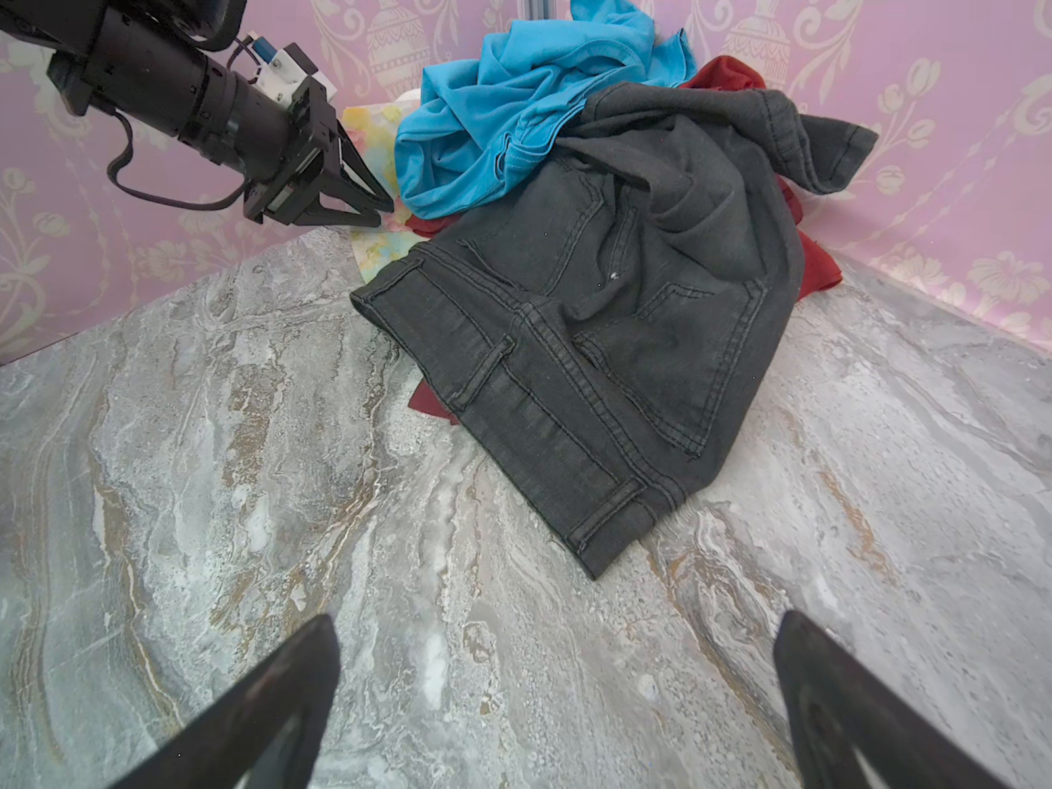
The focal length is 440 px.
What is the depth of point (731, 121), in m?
0.316
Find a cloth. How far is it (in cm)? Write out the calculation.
Position in the image: (498, 102)
Opposite edges: (396, 167), (654, 31)
Span in the image = sqrt((654 - 396)**2 + (167 - 31)**2) = 292 px
Real span ~ 30.5 cm
Depth = focal length * real span / span in the image = 440 * 30.5 / 292 = 46.0 cm
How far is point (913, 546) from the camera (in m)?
0.268
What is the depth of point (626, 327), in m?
0.321
